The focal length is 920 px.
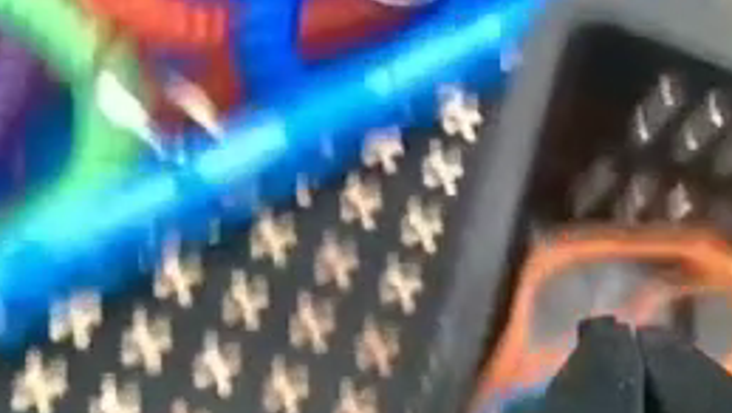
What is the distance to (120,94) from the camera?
130 mm

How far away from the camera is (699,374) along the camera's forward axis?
8.5 cm

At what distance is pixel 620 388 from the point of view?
0.083 metres

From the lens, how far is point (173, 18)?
0.132 m
